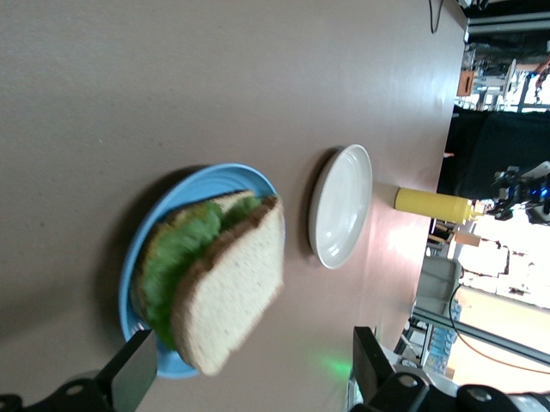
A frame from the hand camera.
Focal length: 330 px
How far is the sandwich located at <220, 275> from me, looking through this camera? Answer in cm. 26.0
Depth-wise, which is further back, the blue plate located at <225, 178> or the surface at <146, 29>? blue plate located at <225, 178>
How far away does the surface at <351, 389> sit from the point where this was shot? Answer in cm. 86.7
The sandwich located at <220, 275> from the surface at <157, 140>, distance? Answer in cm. 11.6
